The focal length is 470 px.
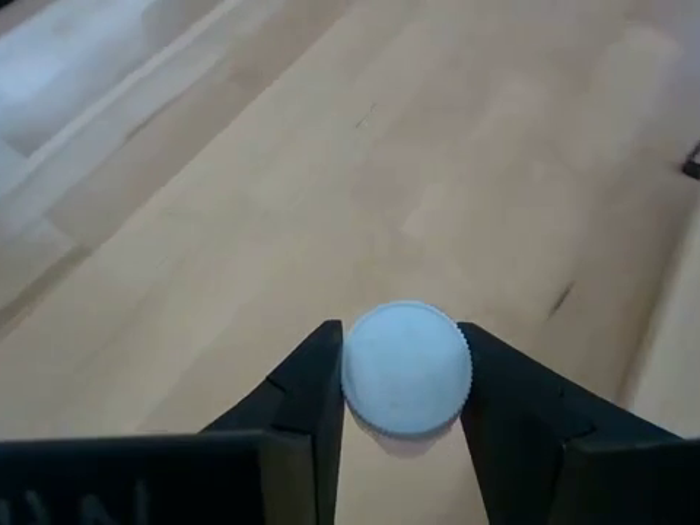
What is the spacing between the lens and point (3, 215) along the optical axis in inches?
11.68

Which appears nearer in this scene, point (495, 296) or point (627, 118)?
point (495, 296)

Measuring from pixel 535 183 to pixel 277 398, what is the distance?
0.270 m

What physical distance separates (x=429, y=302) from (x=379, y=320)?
0.168 m

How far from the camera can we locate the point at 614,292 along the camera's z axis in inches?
10.24

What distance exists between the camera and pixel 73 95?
13.56 inches

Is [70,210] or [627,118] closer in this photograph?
[70,210]

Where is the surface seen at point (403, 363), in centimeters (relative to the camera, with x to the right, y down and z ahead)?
(1.1, 2.0, 9.3)

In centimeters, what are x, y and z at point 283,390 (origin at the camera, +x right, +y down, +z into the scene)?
(-1.0, 2.0, 7.3)

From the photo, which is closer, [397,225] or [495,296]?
[495,296]

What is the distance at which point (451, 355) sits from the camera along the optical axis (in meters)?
0.093

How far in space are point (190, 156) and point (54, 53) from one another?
6.35 inches

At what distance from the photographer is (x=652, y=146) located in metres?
0.308

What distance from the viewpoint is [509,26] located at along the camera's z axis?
0.368 m

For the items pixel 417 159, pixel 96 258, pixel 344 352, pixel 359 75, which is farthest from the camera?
pixel 359 75

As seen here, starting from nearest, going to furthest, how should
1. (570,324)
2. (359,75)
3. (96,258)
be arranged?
(570,324) → (96,258) → (359,75)

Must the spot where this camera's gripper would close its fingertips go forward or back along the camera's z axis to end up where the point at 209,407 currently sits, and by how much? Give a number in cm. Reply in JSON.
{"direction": "forward", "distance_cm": 12.8}

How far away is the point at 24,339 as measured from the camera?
25.7cm

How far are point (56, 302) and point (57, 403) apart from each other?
0.058m

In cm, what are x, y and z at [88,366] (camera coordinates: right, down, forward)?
(-13.8, 5.5, 24.9)

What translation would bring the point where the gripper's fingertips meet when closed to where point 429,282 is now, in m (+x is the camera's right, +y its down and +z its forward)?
(0.033, -0.009, 0.157)

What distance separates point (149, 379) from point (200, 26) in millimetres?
281

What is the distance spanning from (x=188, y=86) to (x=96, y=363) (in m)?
0.206

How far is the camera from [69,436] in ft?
0.761

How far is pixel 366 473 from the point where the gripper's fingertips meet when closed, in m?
0.137

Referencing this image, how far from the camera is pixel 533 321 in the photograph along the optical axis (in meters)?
0.253

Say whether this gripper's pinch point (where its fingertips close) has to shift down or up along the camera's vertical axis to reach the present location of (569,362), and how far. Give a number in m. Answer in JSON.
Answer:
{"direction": "down", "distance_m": 0.032}
